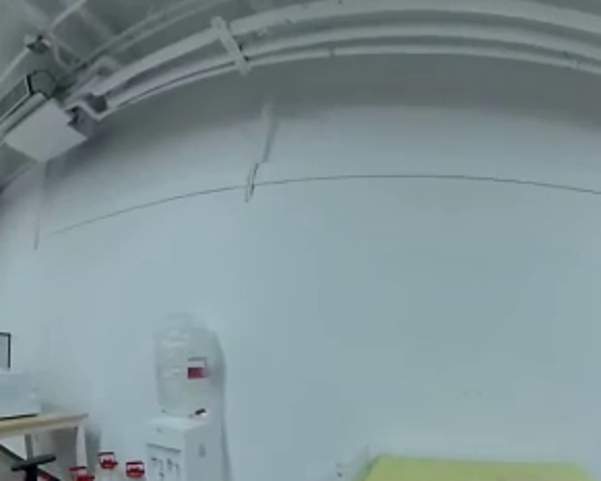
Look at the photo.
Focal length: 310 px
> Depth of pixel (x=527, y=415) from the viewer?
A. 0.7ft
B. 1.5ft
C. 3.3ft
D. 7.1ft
C
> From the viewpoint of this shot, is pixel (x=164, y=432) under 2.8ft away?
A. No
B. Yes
A
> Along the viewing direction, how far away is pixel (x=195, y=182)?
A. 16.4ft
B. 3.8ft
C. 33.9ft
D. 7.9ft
D
